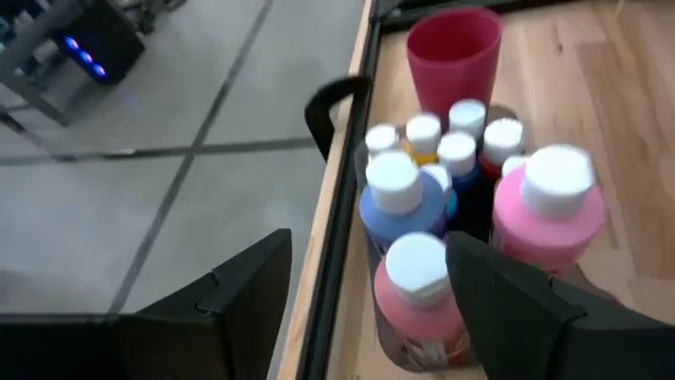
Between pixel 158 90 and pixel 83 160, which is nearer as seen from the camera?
pixel 83 160

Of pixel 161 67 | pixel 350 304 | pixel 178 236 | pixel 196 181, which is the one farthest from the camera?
pixel 161 67

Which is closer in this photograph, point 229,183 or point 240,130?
point 229,183

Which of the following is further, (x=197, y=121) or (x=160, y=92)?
(x=160, y=92)

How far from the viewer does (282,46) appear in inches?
91.74

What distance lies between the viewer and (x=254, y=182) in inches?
65.55

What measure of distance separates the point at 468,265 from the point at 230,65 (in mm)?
2623

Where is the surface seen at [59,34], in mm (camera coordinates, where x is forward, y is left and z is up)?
(2484, 2058, 1168)

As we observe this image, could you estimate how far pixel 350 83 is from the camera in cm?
43.4

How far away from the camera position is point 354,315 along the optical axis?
306 mm

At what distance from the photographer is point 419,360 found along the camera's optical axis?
0.192 metres

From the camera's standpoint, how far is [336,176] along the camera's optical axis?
1.264ft

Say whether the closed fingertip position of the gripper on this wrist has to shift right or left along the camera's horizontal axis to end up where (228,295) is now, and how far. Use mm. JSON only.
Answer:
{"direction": "left", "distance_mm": 31}

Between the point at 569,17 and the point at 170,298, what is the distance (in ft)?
1.801

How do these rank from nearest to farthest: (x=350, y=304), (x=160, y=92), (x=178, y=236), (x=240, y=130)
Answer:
(x=350, y=304), (x=178, y=236), (x=240, y=130), (x=160, y=92)

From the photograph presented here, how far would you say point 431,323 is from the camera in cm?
15.6

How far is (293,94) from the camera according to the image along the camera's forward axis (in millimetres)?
1973

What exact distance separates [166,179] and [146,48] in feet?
6.120

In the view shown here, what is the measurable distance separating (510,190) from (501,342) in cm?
11.2

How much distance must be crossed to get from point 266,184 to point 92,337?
64.12 inches

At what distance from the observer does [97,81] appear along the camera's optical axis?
2.862 metres

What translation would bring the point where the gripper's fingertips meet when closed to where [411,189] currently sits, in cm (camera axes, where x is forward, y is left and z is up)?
(5.8, -2.5, 2.1)

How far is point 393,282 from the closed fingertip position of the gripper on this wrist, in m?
0.039

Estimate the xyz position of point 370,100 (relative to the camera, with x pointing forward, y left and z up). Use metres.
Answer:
(0.452, -0.041, 0.122)

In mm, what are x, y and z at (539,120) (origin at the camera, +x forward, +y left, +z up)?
(360, -212, 77)

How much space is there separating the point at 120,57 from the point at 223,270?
136.84 inches

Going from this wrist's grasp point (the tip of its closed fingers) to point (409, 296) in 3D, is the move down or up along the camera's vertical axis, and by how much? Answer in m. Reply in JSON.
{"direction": "down", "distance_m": 0.024}
